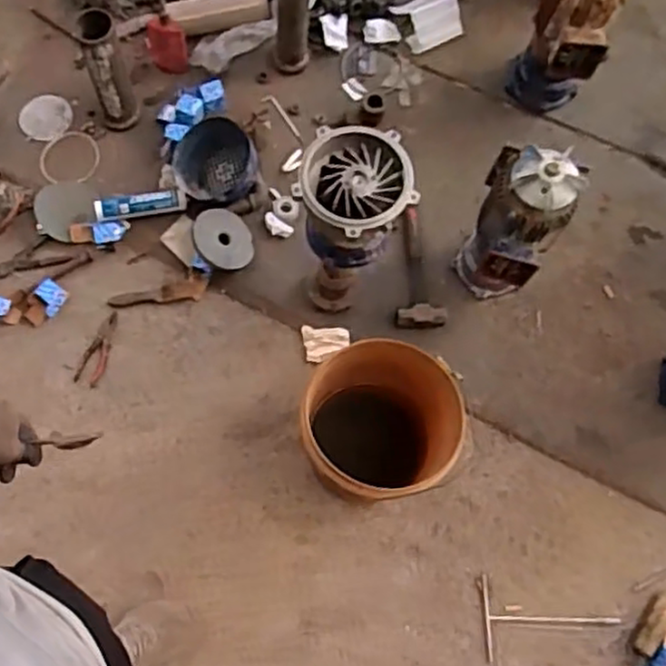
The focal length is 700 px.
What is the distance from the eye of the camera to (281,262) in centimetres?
178.3

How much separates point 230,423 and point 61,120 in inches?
37.22

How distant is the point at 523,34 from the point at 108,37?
1.049m

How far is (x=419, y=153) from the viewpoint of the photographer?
75.50 inches

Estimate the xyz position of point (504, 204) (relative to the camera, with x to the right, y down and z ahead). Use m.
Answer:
(0.340, -0.251, 1.520)

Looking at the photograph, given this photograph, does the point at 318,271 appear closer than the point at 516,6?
Yes

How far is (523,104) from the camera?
1986 mm

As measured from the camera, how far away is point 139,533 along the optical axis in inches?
59.99

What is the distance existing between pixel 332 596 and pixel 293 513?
20.7cm

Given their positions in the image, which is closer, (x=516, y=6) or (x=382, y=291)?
(x=382, y=291)

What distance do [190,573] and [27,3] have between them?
167.0cm

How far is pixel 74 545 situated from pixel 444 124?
4.627 feet

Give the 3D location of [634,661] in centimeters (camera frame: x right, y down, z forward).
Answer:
(65.3, 72.0, 153.8)

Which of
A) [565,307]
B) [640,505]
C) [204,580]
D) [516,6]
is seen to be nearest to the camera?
[204,580]

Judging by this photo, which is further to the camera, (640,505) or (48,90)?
(48,90)

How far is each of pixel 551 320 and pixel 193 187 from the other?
0.951 metres

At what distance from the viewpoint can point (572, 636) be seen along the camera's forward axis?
156.2cm

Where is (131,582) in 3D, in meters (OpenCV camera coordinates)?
(-0.450, 0.557, 1.472)

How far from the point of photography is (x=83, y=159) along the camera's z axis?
6.034 ft

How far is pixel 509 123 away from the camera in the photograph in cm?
196.7

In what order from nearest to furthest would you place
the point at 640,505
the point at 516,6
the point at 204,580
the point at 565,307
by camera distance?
the point at 204,580, the point at 640,505, the point at 565,307, the point at 516,6

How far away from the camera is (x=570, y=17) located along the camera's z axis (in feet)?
5.629

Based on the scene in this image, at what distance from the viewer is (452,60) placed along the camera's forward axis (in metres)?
2.027
